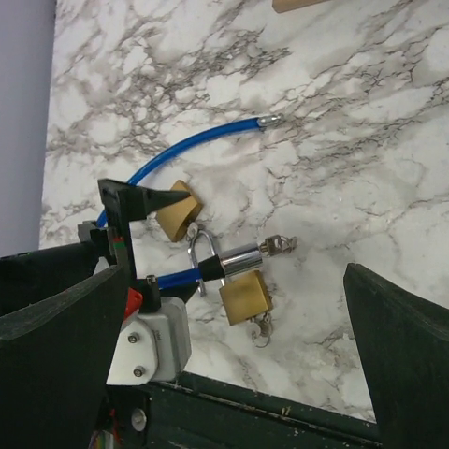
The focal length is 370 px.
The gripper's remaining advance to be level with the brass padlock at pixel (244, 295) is 0.12 m.
